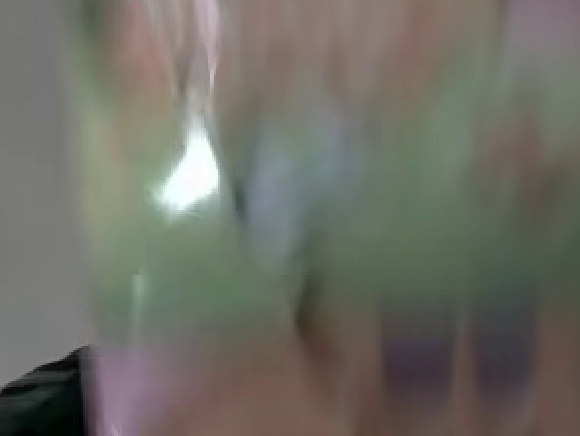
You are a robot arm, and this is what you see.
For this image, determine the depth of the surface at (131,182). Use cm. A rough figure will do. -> 7 cm.
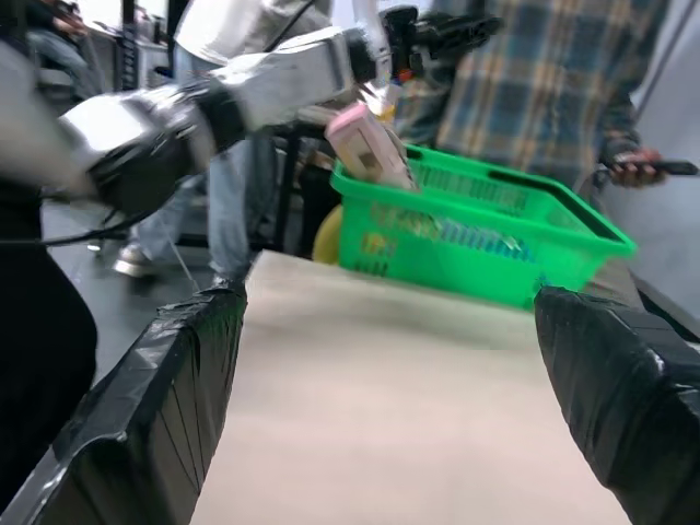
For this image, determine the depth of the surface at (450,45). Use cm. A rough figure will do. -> 44 cm.
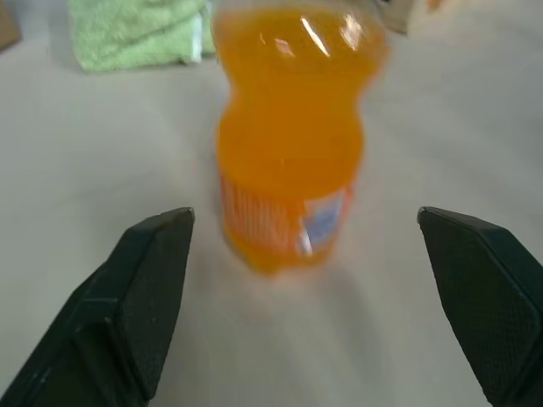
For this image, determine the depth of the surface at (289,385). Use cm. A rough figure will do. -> 13 cm.
